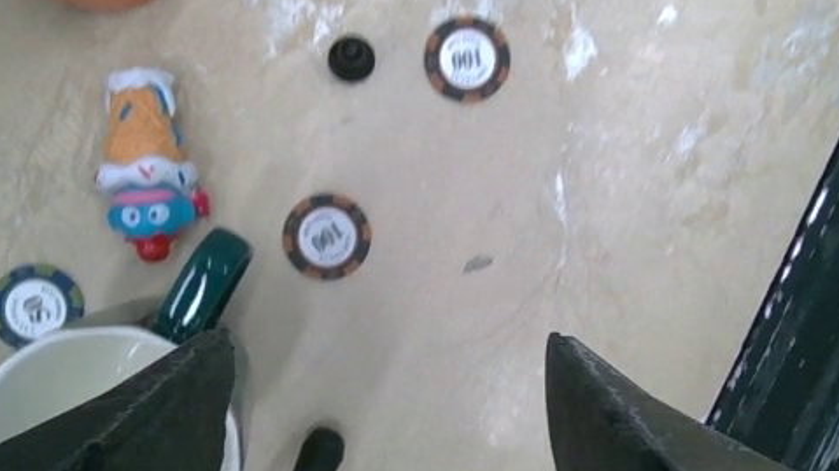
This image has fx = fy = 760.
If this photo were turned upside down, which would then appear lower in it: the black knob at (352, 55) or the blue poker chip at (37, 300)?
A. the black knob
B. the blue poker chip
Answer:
A.
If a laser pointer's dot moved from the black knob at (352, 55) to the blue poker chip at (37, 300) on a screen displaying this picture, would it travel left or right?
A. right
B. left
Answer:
B.
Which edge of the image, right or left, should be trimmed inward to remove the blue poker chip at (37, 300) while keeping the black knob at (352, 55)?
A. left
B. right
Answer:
A.
